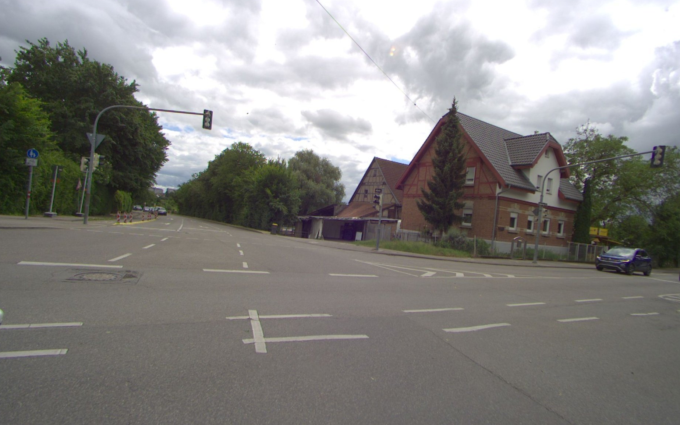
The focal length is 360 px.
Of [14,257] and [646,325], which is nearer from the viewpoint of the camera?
[14,257]

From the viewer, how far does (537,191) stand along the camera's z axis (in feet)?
83.8

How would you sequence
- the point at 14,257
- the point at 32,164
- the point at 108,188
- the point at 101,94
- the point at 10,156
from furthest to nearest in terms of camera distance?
the point at 108,188 → the point at 101,94 → the point at 10,156 → the point at 32,164 → the point at 14,257

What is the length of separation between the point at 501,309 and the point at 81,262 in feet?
28.5

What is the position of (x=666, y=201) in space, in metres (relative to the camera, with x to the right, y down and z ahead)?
(32.56, -1.10, 35.85)

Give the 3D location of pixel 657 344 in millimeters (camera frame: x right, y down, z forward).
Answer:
(5490, 2204, 6170)

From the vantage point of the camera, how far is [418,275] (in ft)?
37.7

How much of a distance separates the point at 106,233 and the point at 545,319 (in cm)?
1539

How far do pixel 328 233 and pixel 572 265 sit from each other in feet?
81.6

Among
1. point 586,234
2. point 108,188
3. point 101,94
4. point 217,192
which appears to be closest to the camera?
point 586,234

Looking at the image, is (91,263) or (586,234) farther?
(586,234)

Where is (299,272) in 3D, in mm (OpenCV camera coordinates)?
(-1043, 1510, 9429)

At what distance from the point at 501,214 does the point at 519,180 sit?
280 centimetres

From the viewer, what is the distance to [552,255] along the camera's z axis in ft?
84.0

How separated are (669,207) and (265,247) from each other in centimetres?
4145

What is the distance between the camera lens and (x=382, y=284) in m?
8.99

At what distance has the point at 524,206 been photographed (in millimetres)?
26153

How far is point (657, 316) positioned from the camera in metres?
8.91

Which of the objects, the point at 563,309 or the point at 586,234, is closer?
the point at 563,309

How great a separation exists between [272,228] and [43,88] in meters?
21.9

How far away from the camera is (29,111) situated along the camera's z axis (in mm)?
19766

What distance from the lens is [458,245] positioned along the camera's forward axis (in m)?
21.9

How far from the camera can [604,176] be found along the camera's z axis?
34.7 meters
